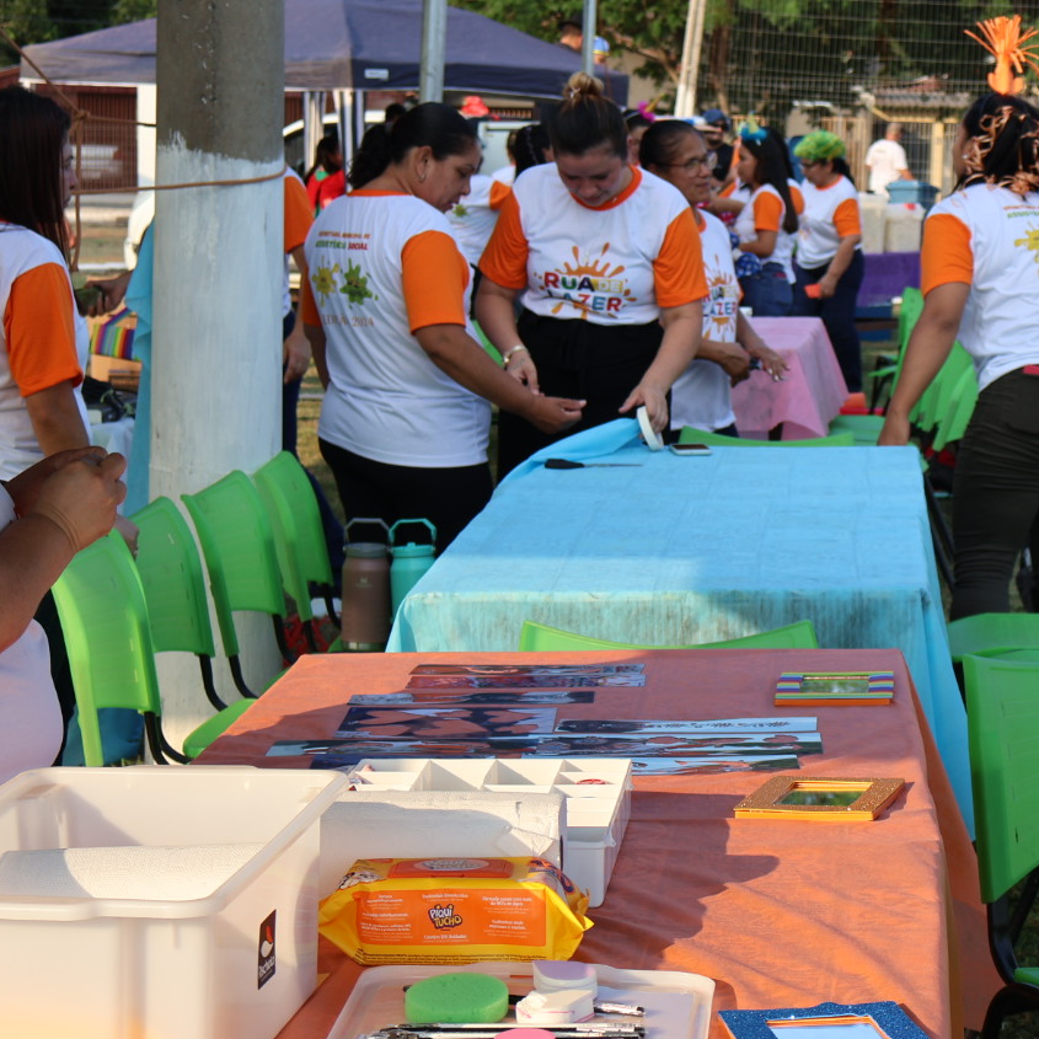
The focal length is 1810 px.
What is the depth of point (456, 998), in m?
1.439
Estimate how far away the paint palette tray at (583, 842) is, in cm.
193.2
